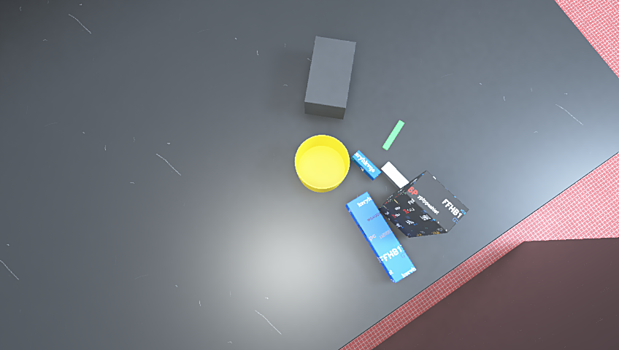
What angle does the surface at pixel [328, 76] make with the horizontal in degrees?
0

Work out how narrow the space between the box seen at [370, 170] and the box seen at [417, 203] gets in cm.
4.5

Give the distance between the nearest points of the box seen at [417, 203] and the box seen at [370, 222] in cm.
0.6

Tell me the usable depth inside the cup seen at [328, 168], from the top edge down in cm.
6.9

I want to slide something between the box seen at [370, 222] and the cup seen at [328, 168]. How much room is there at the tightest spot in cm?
3.7

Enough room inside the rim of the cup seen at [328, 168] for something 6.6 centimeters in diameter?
Yes

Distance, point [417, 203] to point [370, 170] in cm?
24.6

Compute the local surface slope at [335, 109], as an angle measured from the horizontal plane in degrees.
89

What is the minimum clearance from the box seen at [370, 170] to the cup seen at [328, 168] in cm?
1.3

